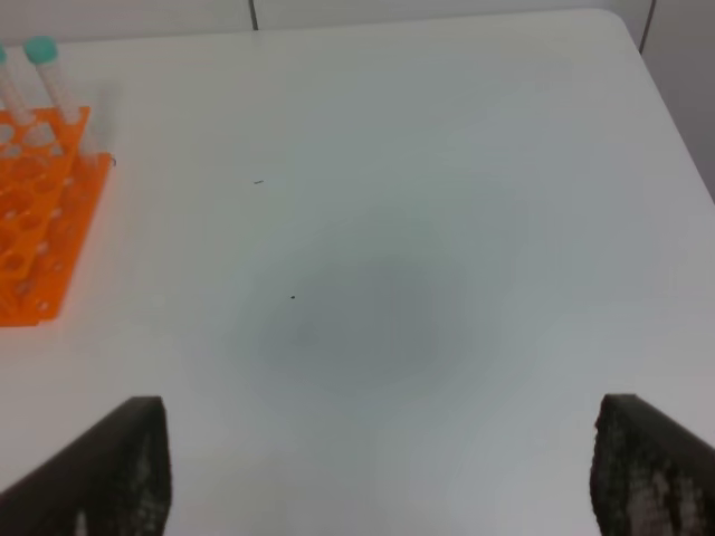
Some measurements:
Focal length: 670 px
I want to know how far point x=89, y=373 is from point x=497, y=468. In millimeters, please.
=> About 249 mm apart.
I want to know how far point x=47, y=171 is from point x=123, y=423. In millimeters, please.
=> About 415 mm apart.
I want to know how far point x=378, y=158 is from point x=236, y=335. In millimeters, please.
=> About 191 mm apart.
From where this photo was taken, how far away is point x=47, y=171? In millimeters, please.
=> 468 mm.
Depth reading at point x=89, y=373? In millimeters, please.
=> 417 mm, roughly.
